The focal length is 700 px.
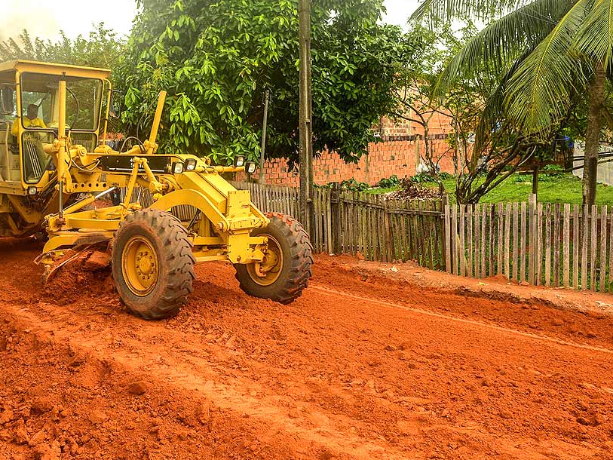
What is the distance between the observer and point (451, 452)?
4.41 m

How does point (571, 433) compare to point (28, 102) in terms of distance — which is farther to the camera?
point (28, 102)

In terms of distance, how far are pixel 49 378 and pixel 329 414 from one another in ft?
7.79

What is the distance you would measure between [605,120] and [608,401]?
10.3 metres

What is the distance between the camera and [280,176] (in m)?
19.7

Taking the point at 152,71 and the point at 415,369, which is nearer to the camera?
the point at 415,369

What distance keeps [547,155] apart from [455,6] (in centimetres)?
448

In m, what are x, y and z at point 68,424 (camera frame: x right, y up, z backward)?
(-1.67, -1.36, -4.86)

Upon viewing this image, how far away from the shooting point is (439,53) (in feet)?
52.0

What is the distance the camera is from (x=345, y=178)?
75.2 feet

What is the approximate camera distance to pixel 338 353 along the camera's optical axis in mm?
6349

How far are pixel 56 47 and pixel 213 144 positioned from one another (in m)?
15.4

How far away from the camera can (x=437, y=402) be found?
207 inches

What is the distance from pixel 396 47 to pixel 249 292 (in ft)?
27.2

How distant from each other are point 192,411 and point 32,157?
6499mm

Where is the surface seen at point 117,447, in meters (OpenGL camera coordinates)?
(-1.22, -1.41, -4.50)

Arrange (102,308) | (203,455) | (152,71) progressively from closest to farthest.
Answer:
(203,455) → (102,308) → (152,71)

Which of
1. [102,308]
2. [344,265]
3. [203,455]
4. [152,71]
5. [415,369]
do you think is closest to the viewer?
[203,455]

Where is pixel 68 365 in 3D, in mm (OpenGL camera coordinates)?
(-2009, -1145, -5875)

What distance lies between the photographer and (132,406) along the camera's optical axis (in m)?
5.08

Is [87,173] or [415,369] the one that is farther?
[87,173]

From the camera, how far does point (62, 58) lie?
81.1 ft

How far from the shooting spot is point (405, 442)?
4560mm
